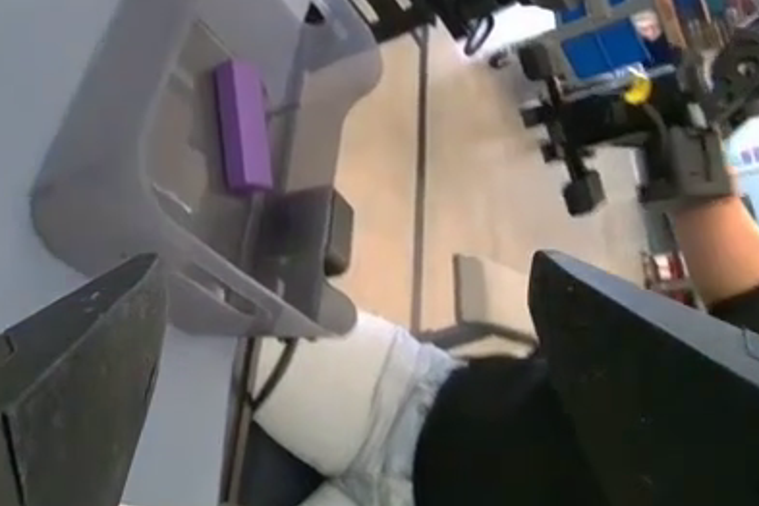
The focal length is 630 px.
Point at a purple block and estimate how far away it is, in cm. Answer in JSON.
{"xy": [236, 76], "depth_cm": 37.1}
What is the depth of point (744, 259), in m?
0.532
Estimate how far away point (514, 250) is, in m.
3.280
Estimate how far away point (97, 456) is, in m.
0.080
